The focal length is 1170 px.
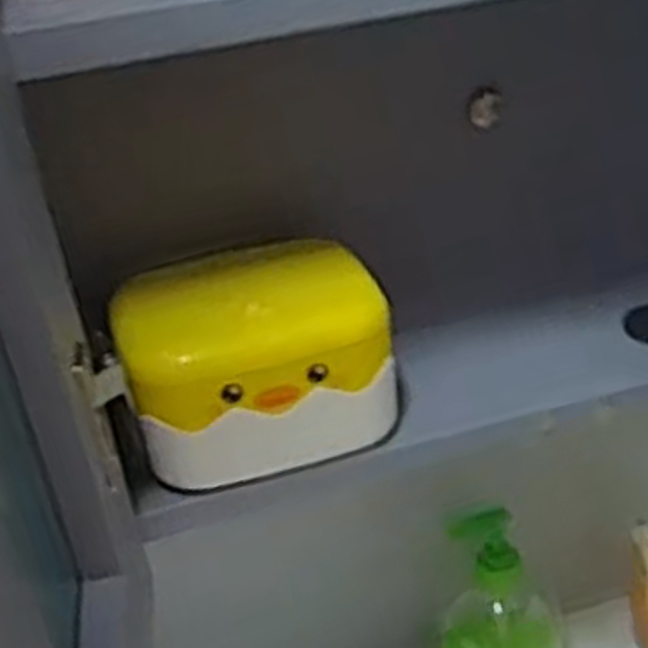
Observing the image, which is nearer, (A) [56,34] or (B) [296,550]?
(A) [56,34]

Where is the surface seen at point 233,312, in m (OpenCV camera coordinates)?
(-0.041, -0.004, 0.547)

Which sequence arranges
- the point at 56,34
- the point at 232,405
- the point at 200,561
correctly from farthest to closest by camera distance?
1. the point at 200,561
2. the point at 232,405
3. the point at 56,34

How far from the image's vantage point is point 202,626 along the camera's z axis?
0.819 metres

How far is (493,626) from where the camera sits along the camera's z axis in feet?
2.551

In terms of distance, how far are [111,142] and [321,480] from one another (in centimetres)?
27.1

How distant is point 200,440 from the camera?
53.8 centimetres

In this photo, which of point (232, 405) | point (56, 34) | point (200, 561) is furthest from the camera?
point (200, 561)

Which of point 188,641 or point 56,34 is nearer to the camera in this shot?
point 56,34

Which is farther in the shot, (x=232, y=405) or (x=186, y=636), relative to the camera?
(x=186, y=636)

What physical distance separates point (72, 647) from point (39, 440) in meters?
0.084

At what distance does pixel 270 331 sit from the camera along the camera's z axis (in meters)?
0.544

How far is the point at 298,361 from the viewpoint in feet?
1.783

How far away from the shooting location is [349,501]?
32.67 inches

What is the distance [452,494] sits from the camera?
2.748ft

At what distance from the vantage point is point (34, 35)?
44.7cm

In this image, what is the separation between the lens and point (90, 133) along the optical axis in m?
0.708

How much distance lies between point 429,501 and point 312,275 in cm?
32.1

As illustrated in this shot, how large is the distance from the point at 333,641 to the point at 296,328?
375 mm

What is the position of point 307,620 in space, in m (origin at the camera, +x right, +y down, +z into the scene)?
(-0.013, 0.215, 0.836)

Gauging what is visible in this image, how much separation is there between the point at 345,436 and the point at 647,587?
0.369 meters

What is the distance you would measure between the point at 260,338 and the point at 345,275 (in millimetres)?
56

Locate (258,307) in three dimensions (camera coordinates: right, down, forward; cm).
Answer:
(-3.0, -0.7, 54.8)
